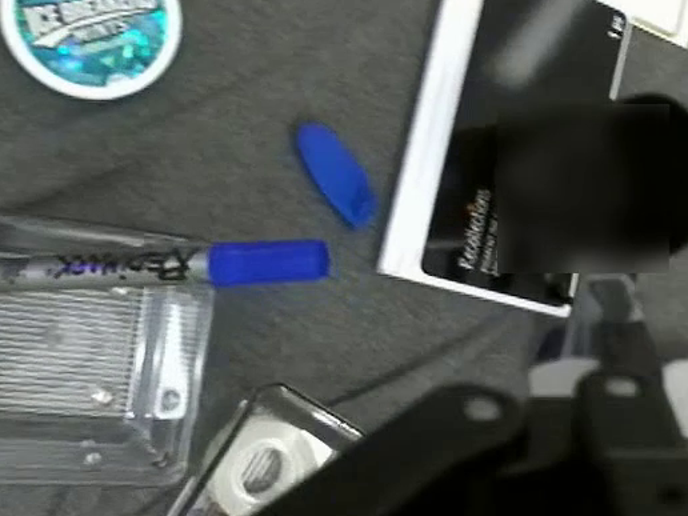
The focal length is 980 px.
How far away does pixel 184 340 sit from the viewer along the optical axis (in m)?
0.443

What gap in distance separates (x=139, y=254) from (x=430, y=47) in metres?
0.218

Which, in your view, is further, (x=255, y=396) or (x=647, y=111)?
(x=255, y=396)

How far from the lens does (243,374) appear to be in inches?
20.50

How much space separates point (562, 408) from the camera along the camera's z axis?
0.418 ft

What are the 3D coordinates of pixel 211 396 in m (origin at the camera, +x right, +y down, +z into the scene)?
(-0.065, 0.070, 0.515)

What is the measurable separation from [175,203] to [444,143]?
0.147 metres

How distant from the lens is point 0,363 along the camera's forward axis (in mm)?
456

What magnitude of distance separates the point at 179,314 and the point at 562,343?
0.776 feet

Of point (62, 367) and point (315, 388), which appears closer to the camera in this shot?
point (62, 367)

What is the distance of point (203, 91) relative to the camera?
507 millimetres

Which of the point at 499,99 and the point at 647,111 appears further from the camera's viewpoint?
the point at 499,99

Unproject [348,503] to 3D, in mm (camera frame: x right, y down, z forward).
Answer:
(1, 25, 103)

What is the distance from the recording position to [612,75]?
577 millimetres

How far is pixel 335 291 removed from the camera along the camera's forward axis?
536 millimetres

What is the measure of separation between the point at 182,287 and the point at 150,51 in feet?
0.417

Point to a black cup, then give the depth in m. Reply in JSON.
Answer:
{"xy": [687, 167], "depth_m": 0.478}

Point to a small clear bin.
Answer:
(52, 431)

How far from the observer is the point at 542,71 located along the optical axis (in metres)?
0.560
